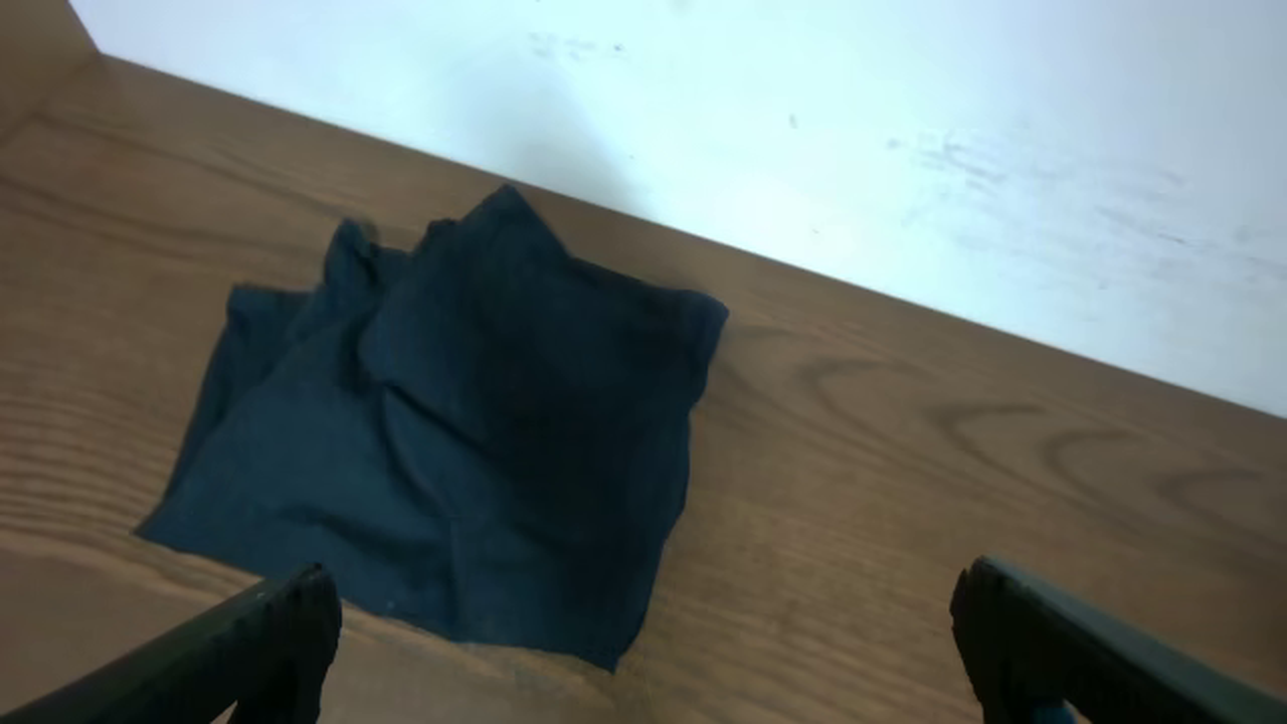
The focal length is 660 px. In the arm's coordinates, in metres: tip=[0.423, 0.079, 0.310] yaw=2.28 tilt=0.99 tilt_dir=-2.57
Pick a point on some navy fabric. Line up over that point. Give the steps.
Navy fabric: pixel (435, 443)
Spot straight below the gripper: (523, 694)
Offset right in the picture: about -0.066 m
Offset up in the picture: about 0.127 m
Picture right, in the arm's axes = (cos(yaw), sin(yaw)) = (cos(2.28), sin(2.28)) = (-0.651, 0.759)
Picture up, in the arm's axes = (-sin(yaw), cos(yaw)) = (-0.759, -0.651)
Move = offset right * picture right + offset up * picture up = -0.066 * (-0.651, 0.759) + 0.127 * (-0.759, -0.651) = (-0.053, -0.133) m
Goal = tip + move = (0.423, 0.079) + (-0.053, -0.133) = (0.370, -0.054) m
Length of the move = sqrt((-0.053)^2 + (-0.133)^2) = 0.143 m
Lined up to begin with (within 0.02 m)? 0.143 >= 0.02, so no
